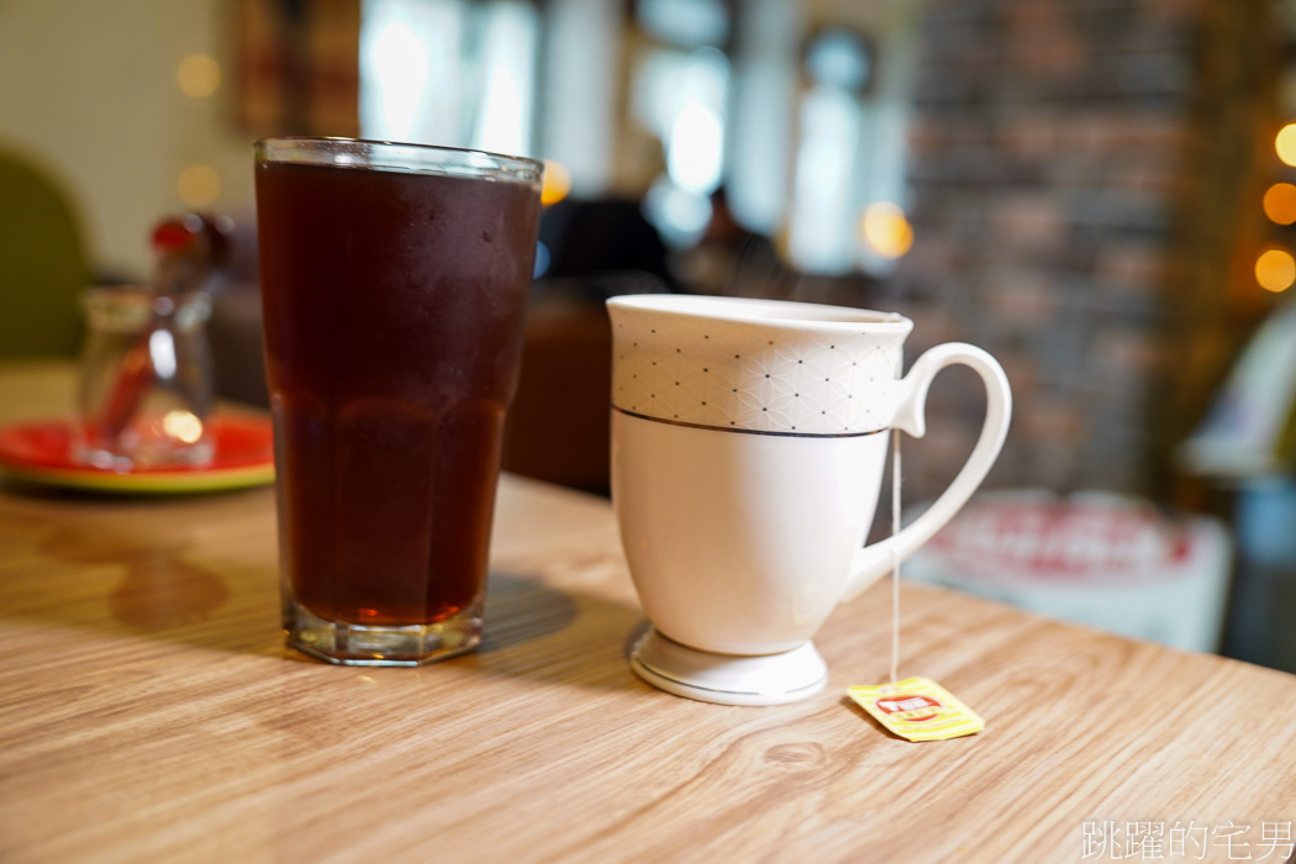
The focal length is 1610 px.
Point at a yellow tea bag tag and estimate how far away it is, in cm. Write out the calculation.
Location: (917, 709)
Edges: (847, 691), (984, 726)
Size in the image = sqrt((984 - 847)^2 + (726 - 691)^2) = 141 px
True size: about 3.8 cm
Distance from the camera = focal length * true size / size in the image = 1610 * 3.8 / 141 = 43.4 cm
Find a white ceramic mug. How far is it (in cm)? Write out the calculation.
Location: (763, 477)
Edges: (697, 695), (818, 306)
Size in the image = sqrt((818 - 697)^2 + (695 - 306)^2) = 407 px
True size: about 10.7 cm
Distance from the camera = focal length * true size / size in the image = 1610 * 10.7 / 407 = 42.3 cm
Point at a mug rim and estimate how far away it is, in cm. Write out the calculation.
Location: (762, 312)
Edges: (610, 299), (912, 322)
Size in the image = sqrt((912 - 610)^2 + (322 - 299)^2) = 303 px
True size: about 8.8 cm
Distance from the camera = focal length * true size / size in the image = 1610 * 8.8 / 303 = 46.8 cm
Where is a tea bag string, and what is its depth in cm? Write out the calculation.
Location: (896, 556)
Edges: (893, 683), (896, 428)
Size in the image = sqrt((896 - 893)^2 + (683 - 428)^2) = 255 px
True size: about 7.3 cm
Distance from the camera = focal length * true size / size in the image = 1610 * 7.3 / 255 = 46.1 cm
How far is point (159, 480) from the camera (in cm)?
60.8
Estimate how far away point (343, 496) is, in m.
0.442
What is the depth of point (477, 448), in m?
0.456
